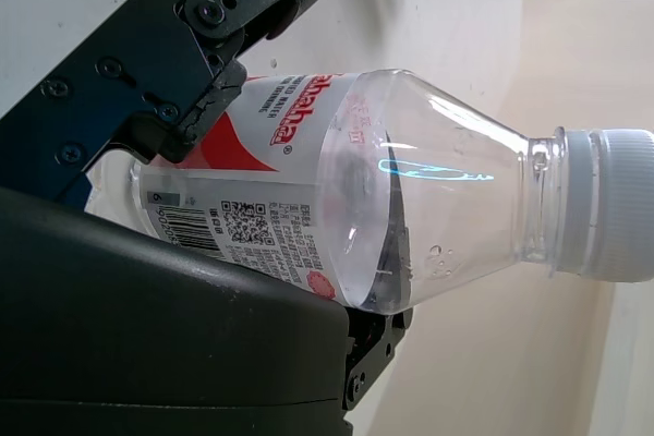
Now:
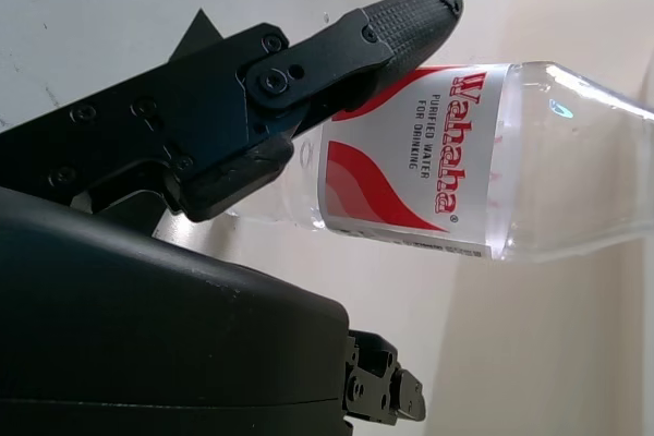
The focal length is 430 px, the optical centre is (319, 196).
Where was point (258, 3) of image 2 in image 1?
hidden
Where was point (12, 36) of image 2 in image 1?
out of view
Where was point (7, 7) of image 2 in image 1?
out of view
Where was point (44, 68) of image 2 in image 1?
out of view
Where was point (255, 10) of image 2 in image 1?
hidden
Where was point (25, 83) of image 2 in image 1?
out of view
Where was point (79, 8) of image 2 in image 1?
out of view
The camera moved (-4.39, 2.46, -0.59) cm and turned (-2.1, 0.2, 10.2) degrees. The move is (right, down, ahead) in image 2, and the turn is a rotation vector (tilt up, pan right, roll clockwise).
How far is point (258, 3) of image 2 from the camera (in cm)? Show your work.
Same point in image 1: hidden, so can't triangulate
Estimated depth ≈ 18.9 cm
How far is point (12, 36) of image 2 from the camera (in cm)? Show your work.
Same point in image 1: out of view, so can't triangulate
Estimated depth ≈ 10.8 cm
